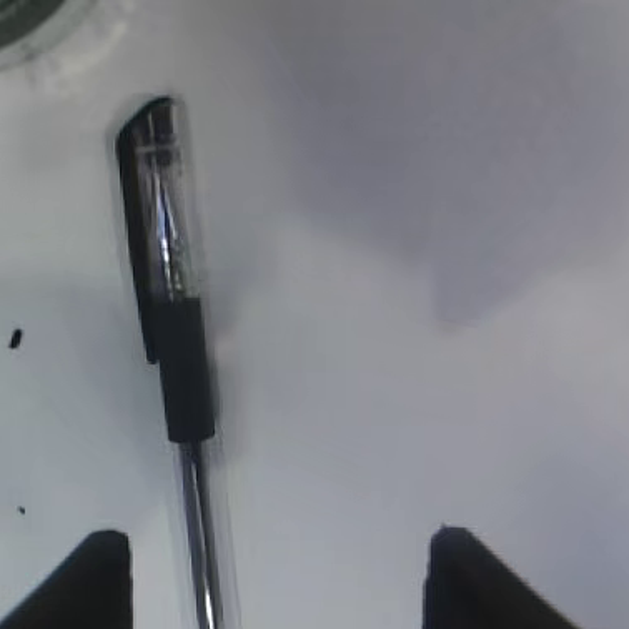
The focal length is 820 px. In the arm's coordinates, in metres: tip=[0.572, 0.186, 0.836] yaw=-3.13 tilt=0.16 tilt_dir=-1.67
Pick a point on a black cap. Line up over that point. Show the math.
Black cap: pixel (177, 416)
Where the gripper would land: (272, 463)
Error right in the image ~ -0.020 m
Error up in the image ~ 0.012 m
Image right, in the arm's axes = (cos(yaw), sin(yaw)) = (cos(-3.13), sin(-3.13)) = (-1.000, -0.012)
Image up, in the arm's axes = (-sin(yaw), cos(yaw)) = (0.012, -1.000)
Move = error right * image right + error up * image up = -0.020 * (-1.000, -0.012) + 0.012 * (0.012, -1.000) = (0.020, -0.012) m
Target = tip + move = (0.572, 0.186) + (0.020, -0.012) = (0.592, 0.174) m
Distance to move = sqrt(0.020**2 + (-0.012)**2) = 0.023 m
Lined up to begin with (within 0.02 m)? 0.023 >= 0.02, so no
